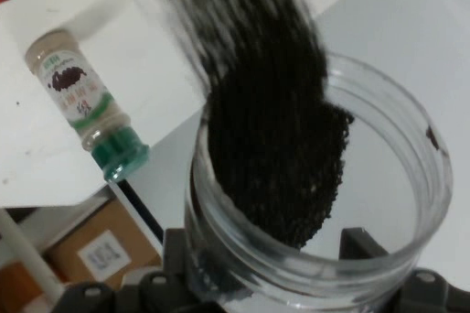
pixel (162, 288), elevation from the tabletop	18cm.
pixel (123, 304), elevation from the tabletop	18cm.
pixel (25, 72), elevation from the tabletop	0cm.
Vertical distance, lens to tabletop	19cm.
